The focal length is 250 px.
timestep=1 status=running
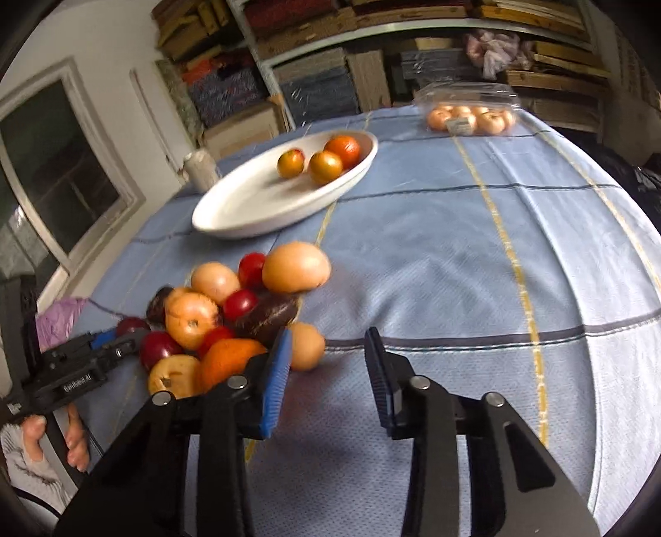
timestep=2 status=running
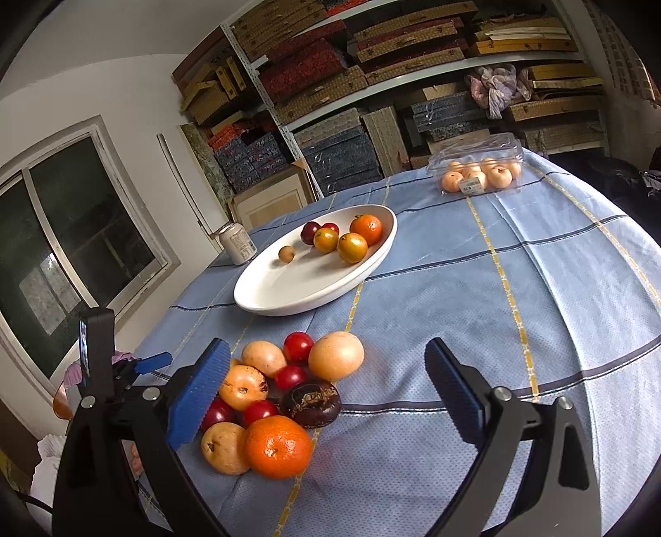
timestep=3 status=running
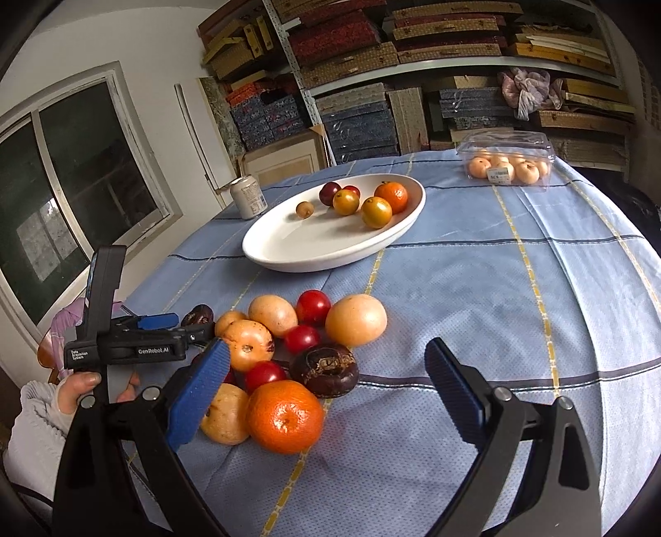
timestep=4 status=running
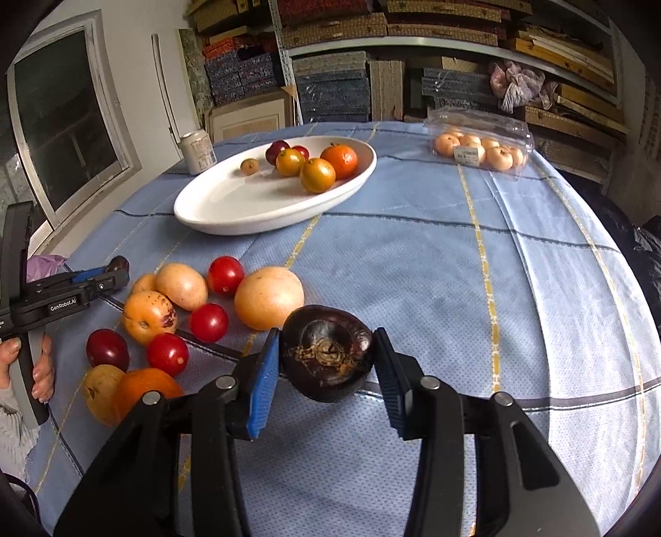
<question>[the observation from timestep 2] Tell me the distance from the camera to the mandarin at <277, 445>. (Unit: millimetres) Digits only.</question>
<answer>133</answer>
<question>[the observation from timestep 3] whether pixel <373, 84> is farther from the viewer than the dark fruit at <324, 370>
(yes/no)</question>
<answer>Yes.</answer>
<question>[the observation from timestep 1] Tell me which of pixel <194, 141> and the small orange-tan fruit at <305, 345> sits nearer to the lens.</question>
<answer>small orange-tan fruit at <305, 345></answer>
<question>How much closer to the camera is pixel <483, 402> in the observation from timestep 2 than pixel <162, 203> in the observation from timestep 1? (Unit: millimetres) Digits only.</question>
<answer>1206</answer>
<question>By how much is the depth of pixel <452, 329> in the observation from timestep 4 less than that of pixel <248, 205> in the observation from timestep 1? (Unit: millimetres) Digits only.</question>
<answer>183</answer>
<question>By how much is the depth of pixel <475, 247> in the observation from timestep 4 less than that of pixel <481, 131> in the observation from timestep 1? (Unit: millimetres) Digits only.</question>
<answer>101</answer>
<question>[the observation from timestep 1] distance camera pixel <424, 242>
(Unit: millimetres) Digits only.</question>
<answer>187</answer>
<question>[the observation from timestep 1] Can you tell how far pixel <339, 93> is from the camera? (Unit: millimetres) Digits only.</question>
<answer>1103</answer>
